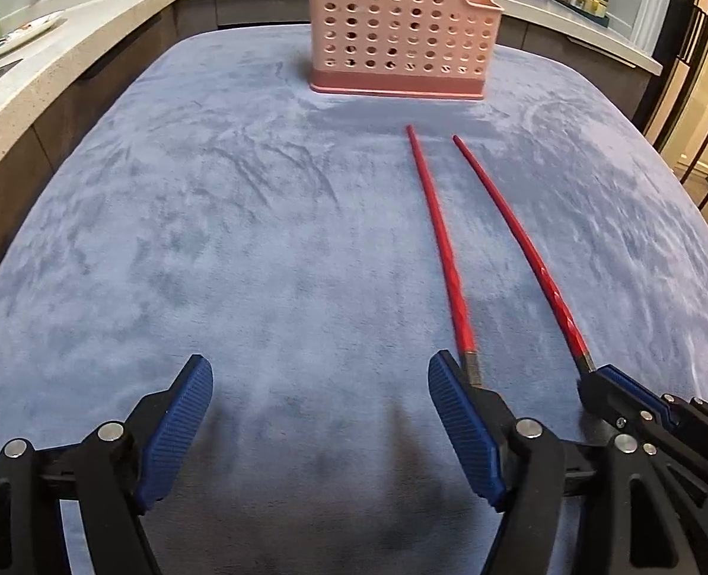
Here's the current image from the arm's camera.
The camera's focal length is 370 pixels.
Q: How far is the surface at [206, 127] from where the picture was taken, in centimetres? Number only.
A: 26.9
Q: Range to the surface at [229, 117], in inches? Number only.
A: 11.0
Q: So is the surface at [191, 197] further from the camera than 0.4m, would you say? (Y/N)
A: N
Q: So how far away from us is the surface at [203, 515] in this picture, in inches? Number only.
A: 4.9
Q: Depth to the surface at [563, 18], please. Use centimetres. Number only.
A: 58.5
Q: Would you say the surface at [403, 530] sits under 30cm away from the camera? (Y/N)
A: Y
